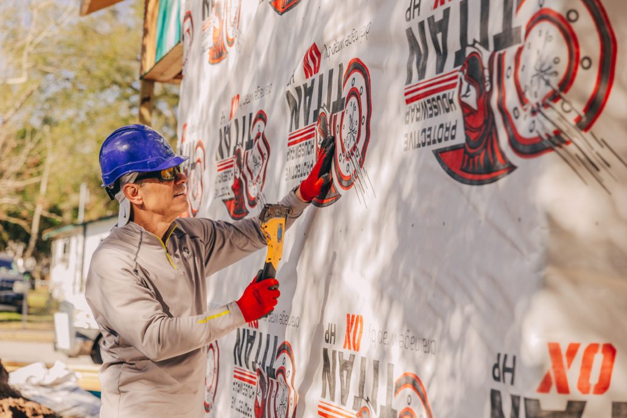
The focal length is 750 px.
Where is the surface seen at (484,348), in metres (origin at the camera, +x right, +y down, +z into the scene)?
(0.54, 0.44, 2.34)

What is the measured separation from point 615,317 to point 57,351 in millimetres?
14035

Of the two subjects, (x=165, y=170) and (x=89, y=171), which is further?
(x=89, y=171)

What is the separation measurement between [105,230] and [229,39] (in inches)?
827

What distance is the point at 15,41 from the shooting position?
2773 cm

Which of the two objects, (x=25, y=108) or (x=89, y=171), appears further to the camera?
(x=89, y=171)

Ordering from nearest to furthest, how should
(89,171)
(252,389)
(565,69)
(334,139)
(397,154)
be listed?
(565,69) < (397,154) < (334,139) < (252,389) < (89,171)

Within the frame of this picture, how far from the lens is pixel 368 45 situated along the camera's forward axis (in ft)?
10.9

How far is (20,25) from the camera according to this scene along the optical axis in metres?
27.4

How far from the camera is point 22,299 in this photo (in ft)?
95.9

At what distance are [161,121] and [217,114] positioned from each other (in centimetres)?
2496

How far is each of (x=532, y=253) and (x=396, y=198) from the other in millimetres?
914

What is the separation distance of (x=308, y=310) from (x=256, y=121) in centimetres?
143

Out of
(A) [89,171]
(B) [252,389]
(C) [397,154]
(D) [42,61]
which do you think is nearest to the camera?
(C) [397,154]

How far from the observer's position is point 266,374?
4.21 meters

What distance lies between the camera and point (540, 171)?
2.15 m

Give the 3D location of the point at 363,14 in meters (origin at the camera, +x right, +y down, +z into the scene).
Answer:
(0.22, -0.88, 3.38)

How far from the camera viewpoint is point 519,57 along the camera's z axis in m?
2.28

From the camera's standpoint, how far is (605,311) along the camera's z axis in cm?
212

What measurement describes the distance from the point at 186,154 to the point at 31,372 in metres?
3.96

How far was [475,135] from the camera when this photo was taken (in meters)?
2.48

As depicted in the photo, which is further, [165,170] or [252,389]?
[252,389]

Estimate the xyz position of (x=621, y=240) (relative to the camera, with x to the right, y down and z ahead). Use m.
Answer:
(0.87, 0.09, 2.12)
